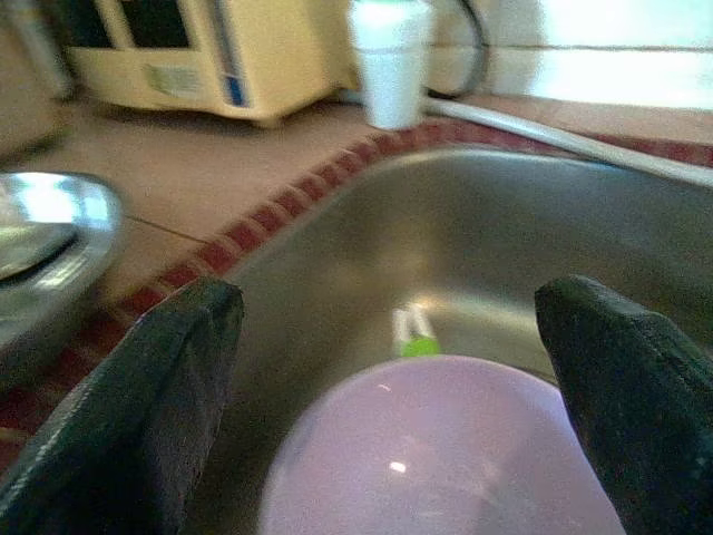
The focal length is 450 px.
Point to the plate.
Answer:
[446,468]

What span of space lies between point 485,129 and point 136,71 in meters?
0.26

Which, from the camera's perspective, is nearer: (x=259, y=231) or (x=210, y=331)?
(x=210, y=331)

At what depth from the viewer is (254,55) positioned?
0.28 m

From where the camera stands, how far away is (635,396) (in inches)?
2.62

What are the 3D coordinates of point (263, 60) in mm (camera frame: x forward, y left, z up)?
(288, 60, 131)

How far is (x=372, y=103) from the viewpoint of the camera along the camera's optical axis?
0.32 metres

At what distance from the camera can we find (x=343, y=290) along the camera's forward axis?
0.29 meters

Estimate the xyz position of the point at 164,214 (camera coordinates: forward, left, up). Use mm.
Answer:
(251, 108, 27)

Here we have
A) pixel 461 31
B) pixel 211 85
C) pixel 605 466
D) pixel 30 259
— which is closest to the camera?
pixel 605 466

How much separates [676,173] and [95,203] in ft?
0.98

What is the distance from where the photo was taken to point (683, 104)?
304 millimetres

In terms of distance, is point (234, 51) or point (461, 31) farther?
point (461, 31)

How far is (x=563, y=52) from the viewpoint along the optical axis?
0.33m

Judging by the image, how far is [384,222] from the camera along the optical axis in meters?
0.31

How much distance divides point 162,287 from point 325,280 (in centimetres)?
10.6

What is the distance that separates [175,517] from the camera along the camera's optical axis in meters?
0.07

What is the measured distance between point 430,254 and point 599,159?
12.3cm
